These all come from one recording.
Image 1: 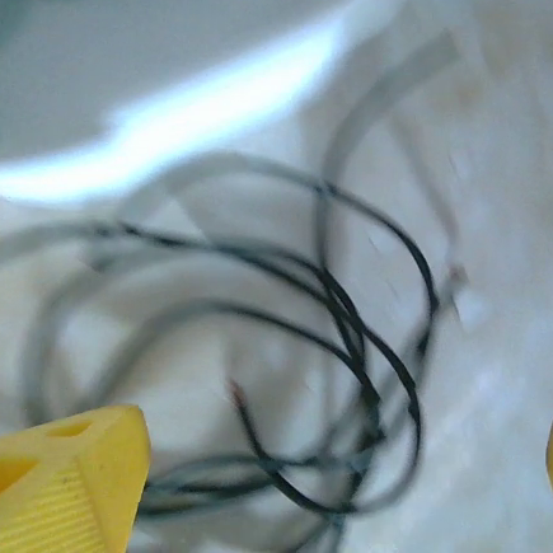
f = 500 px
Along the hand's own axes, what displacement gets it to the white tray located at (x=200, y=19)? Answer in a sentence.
Along the gripper's own axes, the white tray located at (x=200, y=19) is offset from the fingertips by 2.1 in to the left, 2.7 in up and 5.2 in forward.
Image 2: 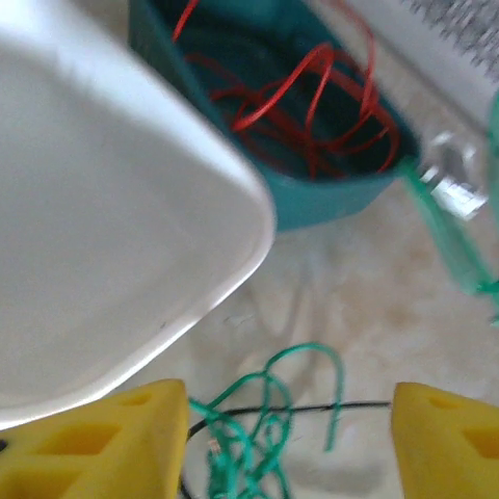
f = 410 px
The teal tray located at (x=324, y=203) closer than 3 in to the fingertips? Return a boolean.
false
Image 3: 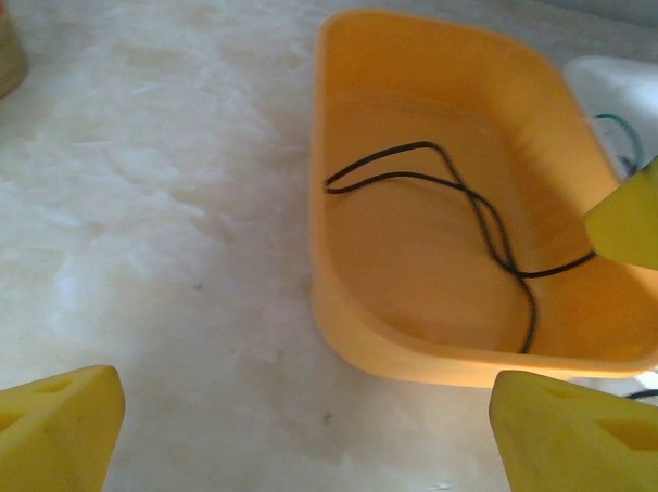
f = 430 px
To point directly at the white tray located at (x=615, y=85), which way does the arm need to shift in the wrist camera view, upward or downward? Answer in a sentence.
From the wrist cam's viewpoint, getting the tool on the white tray located at (x=615, y=85) means going up.
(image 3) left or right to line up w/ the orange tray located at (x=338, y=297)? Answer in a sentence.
For alignment with the orange tray located at (x=338, y=297), the direction of travel is right.
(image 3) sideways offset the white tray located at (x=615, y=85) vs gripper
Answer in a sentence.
The TCP must translate sideways to align with the white tray located at (x=615, y=85), by 8.9 in to the right.
